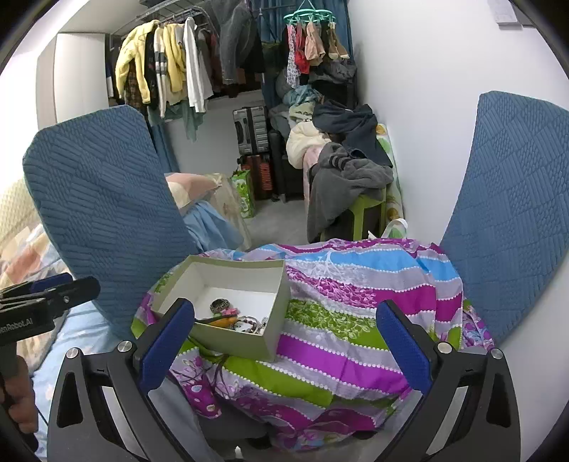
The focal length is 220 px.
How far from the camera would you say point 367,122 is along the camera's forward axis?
3.384 ft

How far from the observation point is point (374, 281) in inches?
19.55

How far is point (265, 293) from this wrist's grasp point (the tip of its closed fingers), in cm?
39.5

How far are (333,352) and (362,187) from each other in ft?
2.111

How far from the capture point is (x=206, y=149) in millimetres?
2283

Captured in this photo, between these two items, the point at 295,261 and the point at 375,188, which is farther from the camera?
the point at 375,188

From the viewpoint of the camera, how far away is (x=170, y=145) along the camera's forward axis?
2.252 m

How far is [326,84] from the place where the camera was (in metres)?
1.340

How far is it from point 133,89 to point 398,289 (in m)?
1.867

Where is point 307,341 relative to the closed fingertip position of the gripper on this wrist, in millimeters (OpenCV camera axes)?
(48, 165, 258)

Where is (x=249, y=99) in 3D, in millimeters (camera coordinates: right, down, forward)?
(-339, -1412, 1908)

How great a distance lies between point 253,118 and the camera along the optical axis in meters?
1.548

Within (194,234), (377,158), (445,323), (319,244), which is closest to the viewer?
(445,323)

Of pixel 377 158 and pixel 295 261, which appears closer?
pixel 295 261

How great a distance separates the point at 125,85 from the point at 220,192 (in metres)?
1.275

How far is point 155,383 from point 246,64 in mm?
1659

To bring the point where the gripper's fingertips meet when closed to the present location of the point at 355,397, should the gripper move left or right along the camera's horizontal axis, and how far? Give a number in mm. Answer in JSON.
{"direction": "right", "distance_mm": 126}

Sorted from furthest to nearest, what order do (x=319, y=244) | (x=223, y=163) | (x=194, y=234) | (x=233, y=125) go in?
1. (x=223, y=163)
2. (x=233, y=125)
3. (x=319, y=244)
4. (x=194, y=234)

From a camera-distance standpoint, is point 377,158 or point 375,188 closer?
point 375,188

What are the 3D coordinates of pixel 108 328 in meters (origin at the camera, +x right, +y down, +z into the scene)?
(-0.348, 0.184, 0.305)

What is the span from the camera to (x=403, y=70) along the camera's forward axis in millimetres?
620

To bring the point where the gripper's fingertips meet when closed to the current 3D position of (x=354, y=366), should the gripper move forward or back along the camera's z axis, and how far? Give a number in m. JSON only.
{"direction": "forward", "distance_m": 0.198}

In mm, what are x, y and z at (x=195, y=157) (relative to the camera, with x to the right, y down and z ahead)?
(-1044, -955, 2355)

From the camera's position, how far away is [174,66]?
1.027 m

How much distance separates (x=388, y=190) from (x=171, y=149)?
2446mm

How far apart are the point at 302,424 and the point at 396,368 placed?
0.784 feet

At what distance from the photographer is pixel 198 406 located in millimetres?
284
